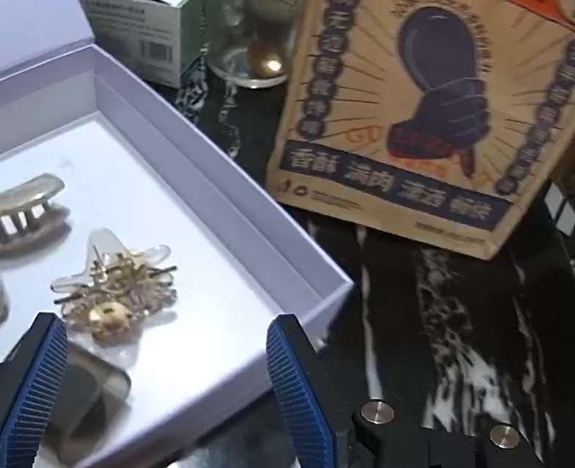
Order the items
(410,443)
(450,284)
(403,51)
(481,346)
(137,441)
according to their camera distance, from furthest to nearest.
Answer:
(450,284) > (481,346) > (403,51) > (137,441) > (410,443)

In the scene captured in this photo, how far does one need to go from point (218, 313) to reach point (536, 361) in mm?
194

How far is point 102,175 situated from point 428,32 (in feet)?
0.659

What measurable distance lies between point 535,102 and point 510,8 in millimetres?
49

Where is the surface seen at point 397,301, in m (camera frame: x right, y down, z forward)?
(0.062, 0.037, 0.248)

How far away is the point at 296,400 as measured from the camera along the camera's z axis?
0.098m

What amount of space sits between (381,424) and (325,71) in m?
0.162

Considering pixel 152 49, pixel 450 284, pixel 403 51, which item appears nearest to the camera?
pixel 403 51

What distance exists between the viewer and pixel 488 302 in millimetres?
259

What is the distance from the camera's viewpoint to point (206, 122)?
0.309 m

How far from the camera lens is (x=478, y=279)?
0.268 metres

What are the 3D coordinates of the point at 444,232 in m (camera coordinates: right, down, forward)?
(0.095, 0.000, 0.262)

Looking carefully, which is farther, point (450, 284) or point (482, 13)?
point (450, 284)

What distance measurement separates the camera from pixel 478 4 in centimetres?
16.5

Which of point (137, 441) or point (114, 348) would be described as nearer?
point (137, 441)

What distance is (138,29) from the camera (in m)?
0.293

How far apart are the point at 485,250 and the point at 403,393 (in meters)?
0.108

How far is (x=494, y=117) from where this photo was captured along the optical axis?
0.203 meters

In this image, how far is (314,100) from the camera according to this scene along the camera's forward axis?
21.4 centimetres

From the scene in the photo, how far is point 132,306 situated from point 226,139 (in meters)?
0.147

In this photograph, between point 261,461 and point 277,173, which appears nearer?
point 261,461

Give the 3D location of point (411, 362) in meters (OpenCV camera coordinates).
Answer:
(0.068, 0.066, 0.227)

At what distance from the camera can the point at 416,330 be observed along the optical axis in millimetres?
239
